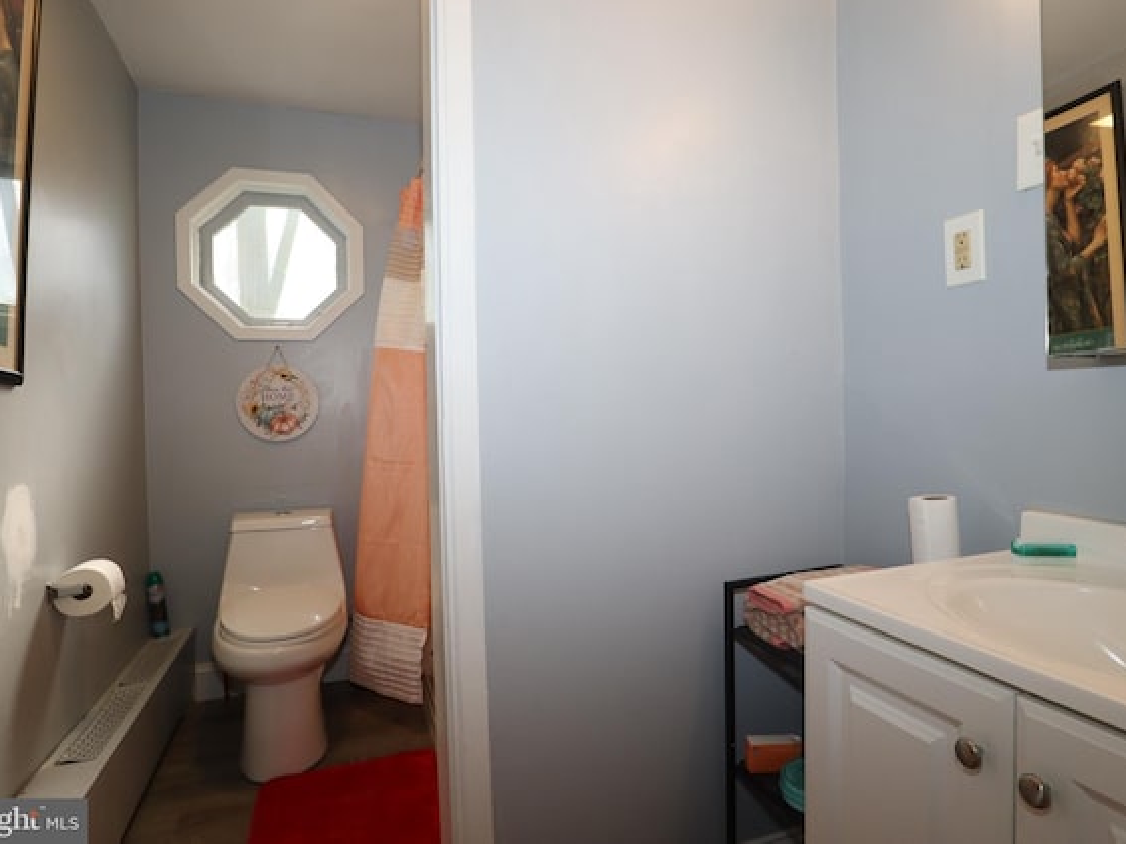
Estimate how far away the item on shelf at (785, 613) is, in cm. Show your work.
Opposite edges: (857, 565), (783, 649)
Actual size ≈ 22.8 cm
Size in the image = sqrt((857 - 783)^2 + (649 - 565)^2) = 112 px
Focal length ≈ 580 px
Distance = focal length * actual size / size in the image = 580 * 22.8 / 112 = 118.1 cm
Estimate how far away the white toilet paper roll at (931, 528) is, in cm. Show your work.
Opposite edges: (934, 494), (934, 561)
Actual size ≈ 11.9 cm
Size in the image = 561 - 494 = 67 px
Distance = focal length * actual size / size in the image = 580 * 11.9 / 67 = 103.0 cm
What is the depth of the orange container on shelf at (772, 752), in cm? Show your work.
Opposite edges: (743, 754), (801, 754)
Actual size ≈ 12.7 cm
Size in the image = 801 - 743 = 58 px
Distance = focal length * actual size / size in the image = 580 * 12.7 / 58 = 127.0 cm
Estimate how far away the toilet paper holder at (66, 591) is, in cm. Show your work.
Opposite edges: (47, 593), (92, 592)
Actual size ≈ 11.4 cm
Size in the image = sqrt((92 - 47)^2 + (593 - 592)^2) = 45 px
Distance = focal length * actual size / size in the image = 580 * 11.4 / 45 = 146.9 cm
